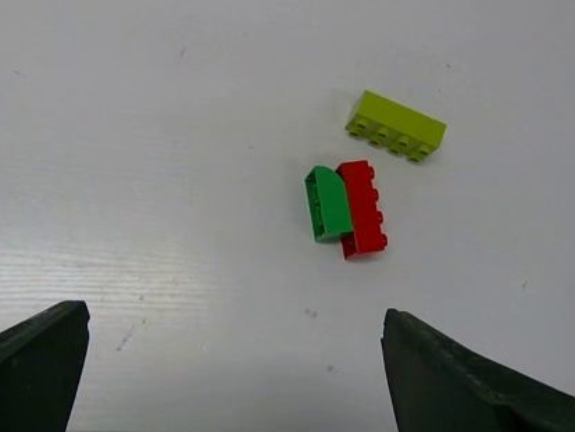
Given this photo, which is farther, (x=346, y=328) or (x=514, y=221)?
(x=514, y=221)

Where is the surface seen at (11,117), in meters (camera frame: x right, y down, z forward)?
(-0.192, -0.069, 0.372)

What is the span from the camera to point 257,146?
399 millimetres

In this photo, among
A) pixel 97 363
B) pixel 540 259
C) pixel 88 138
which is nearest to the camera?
pixel 97 363

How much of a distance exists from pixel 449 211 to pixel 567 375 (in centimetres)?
14.8

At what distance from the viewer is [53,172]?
14.54 inches

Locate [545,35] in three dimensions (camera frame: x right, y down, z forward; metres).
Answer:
(0.207, -0.144, 0.461)

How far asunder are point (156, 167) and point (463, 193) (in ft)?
0.746

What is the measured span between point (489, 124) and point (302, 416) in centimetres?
26.2

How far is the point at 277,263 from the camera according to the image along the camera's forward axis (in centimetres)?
38.3

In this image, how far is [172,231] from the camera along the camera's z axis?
0.375m

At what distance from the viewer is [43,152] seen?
1.218ft

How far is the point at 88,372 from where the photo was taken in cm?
34.7

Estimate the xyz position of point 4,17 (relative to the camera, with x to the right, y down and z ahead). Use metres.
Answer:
(-0.202, -0.142, 0.387)

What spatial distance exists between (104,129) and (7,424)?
1.018 feet

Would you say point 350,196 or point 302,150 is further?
point 302,150

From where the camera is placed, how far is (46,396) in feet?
0.381

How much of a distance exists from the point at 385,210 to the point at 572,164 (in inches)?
6.25

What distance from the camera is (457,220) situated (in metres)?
0.414

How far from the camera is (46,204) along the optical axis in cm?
36.4

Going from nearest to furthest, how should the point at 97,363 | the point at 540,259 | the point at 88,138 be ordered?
the point at 97,363
the point at 88,138
the point at 540,259

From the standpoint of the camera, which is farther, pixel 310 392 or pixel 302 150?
pixel 302 150

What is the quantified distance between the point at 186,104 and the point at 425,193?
0.613ft
